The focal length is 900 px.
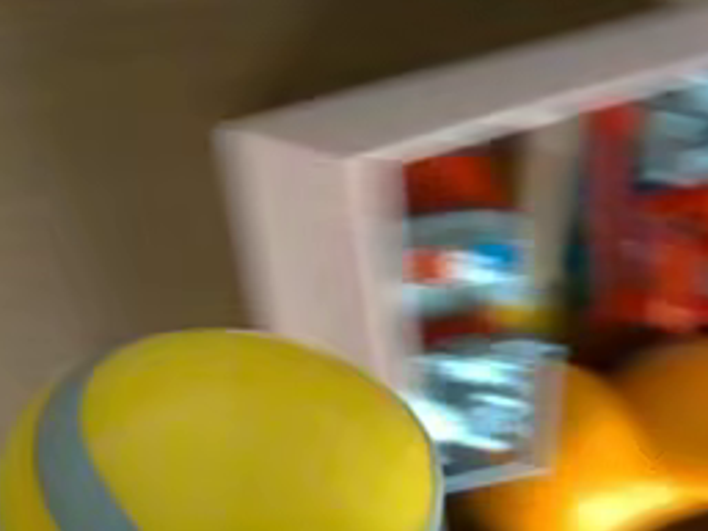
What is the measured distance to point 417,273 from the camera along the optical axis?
24.9 cm

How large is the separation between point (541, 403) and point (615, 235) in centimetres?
7.4

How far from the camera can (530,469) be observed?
291 millimetres

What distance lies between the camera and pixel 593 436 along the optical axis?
301 millimetres

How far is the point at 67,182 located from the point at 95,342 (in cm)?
5.4

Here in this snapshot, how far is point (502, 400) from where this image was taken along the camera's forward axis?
10.33 inches

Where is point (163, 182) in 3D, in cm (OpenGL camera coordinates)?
(-6.3, 2.7, -29.0)

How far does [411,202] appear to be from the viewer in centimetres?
25.9

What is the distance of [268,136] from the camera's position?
267 mm

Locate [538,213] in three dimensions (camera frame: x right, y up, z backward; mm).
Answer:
(63, 18, -325)

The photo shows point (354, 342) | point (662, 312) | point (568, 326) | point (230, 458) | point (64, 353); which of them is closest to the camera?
point (230, 458)

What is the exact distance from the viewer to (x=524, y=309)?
264 mm

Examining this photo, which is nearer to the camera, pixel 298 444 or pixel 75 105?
pixel 298 444

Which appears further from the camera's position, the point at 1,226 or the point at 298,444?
the point at 1,226

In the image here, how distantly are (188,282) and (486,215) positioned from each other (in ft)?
0.339

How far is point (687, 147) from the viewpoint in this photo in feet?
0.961

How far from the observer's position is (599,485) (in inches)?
11.78

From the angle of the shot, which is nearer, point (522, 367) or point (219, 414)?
point (219, 414)

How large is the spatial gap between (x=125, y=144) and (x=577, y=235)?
0.159m

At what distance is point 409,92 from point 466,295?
7.4 centimetres

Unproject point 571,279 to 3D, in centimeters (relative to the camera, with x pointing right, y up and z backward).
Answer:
(7.7, -0.5, -33.7)

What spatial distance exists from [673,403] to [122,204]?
20.2 cm

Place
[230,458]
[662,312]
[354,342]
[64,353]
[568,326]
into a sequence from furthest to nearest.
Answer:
[568,326]
[662,312]
[64,353]
[354,342]
[230,458]
